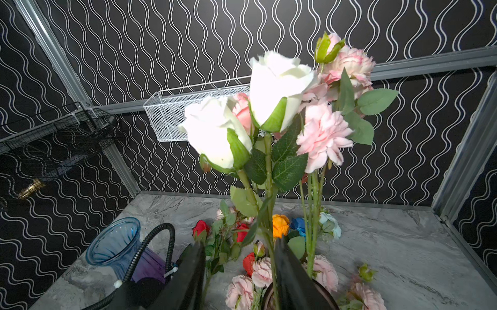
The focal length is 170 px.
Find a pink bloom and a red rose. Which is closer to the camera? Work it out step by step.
Pink bloom: pixel (321, 139), depth ≈ 15.5 cm
Red rose: pixel (249, 260), depth ≈ 43.6 cm
Depths: 15.5 < 43.6
Answer: pink bloom
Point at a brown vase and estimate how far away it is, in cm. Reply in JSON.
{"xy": [268, 298], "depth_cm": 23.4}
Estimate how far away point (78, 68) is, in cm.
63.2
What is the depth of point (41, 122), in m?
0.568
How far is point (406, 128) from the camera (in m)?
0.465
